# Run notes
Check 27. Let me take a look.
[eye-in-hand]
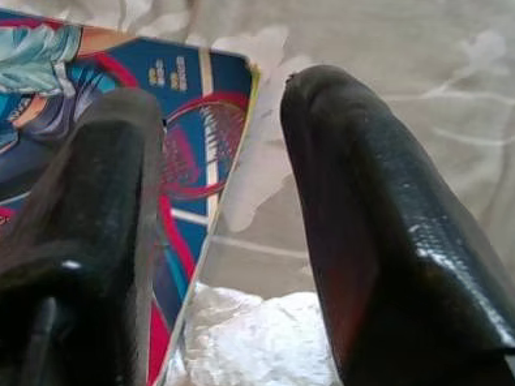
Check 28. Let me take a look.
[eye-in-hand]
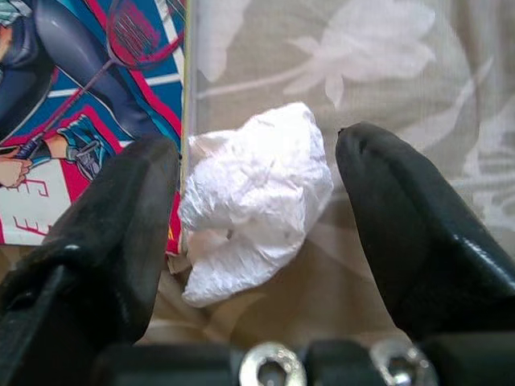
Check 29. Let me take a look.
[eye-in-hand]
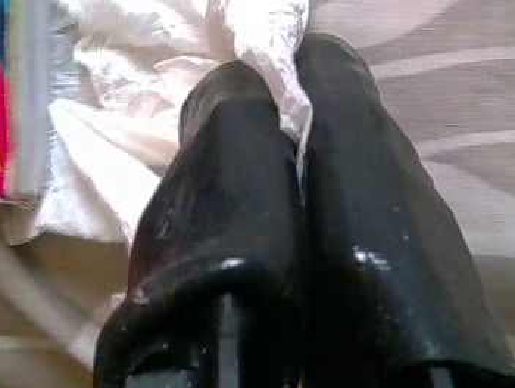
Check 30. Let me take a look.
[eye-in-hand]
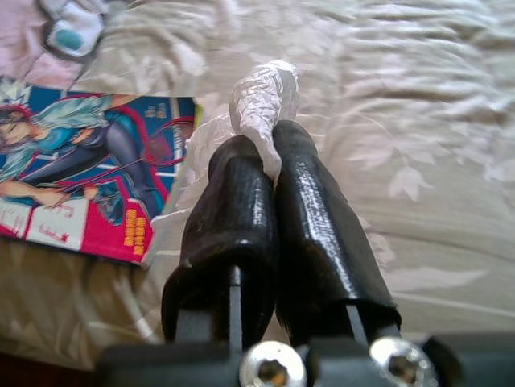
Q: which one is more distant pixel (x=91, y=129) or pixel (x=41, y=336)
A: It's pixel (x=91, y=129).
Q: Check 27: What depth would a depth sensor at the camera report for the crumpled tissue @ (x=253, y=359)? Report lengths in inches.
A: The camera is 8.2 in from the crumpled tissue @ (x=253, y=359).
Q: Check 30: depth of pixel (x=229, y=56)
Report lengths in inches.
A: It's roughly 14.0 in from the lens.
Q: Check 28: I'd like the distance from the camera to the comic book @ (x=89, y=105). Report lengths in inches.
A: It's roughly 5.2 in from the lens.
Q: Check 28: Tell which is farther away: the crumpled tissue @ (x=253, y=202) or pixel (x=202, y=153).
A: I think pixel (x=202, y=153).
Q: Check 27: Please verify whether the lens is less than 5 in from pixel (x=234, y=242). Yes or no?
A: no
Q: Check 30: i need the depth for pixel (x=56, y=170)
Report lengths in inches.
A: That's 10.7 in.
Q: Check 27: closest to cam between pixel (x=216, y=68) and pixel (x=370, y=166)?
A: It looks like pixel (x=370, y=166) is nearer.
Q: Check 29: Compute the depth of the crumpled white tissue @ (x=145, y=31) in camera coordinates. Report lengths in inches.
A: The camera is 4.8 in from the crumpled white tissue @ (x=145, y=31).
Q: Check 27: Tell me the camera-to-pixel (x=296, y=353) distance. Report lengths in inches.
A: Roughly 8.2 in from the viewpoint.
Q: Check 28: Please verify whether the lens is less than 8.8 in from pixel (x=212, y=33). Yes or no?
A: yes
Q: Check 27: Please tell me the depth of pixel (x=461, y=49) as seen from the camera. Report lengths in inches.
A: About 10.0 in from the camera.
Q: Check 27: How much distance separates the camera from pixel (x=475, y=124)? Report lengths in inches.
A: 9.6 in from the camera.
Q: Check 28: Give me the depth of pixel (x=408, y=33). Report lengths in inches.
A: Approximately 4.4 in.
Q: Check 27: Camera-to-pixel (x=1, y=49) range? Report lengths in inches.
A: I'd say 9.8 in.
